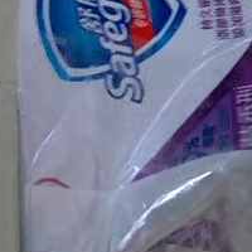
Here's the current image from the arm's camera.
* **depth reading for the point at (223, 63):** 0.091 m.
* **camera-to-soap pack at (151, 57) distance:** 0.091 m.
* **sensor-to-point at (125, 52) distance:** 0.091 m.
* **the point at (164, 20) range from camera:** 0.094 m.
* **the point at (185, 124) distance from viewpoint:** 0.087 m.
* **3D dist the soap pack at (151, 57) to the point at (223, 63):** 0.013 m.
